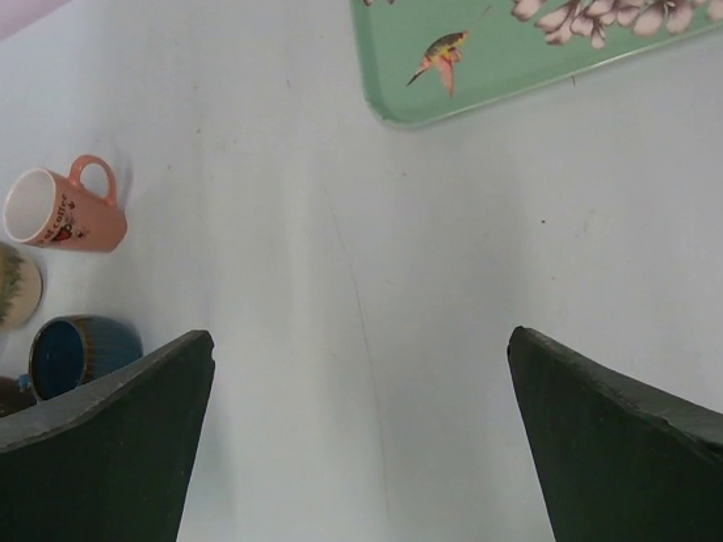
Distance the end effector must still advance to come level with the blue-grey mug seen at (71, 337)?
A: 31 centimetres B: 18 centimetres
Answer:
B
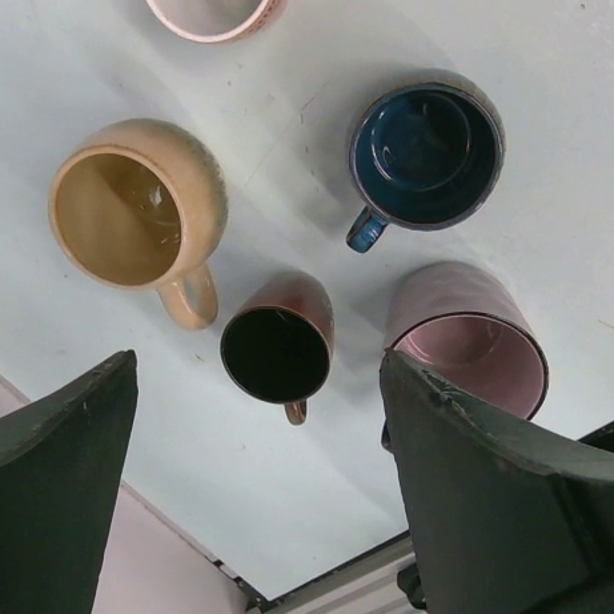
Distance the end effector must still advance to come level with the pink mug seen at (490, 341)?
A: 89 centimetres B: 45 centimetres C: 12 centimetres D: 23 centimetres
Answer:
C
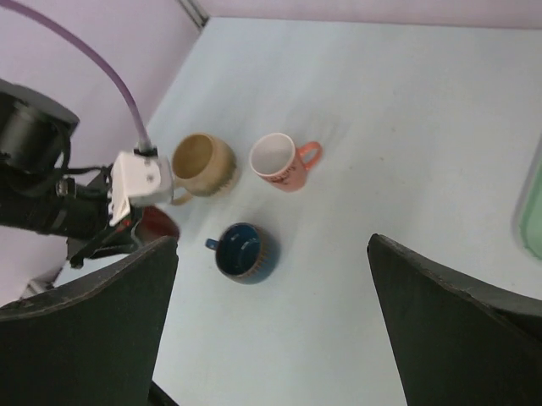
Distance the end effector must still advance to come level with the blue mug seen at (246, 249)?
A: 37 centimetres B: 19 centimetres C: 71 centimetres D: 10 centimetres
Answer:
B
